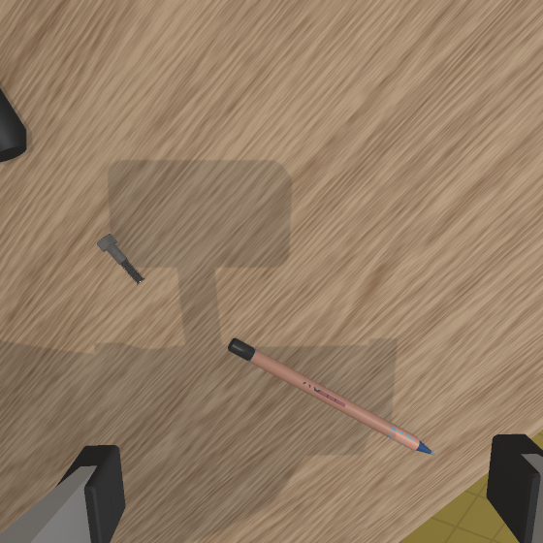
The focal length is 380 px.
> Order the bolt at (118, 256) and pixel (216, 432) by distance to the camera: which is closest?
the bolt at (118, 256)
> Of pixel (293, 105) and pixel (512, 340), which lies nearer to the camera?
pixel (293, 105)
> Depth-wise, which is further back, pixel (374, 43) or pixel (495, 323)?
pixel (495, 323)
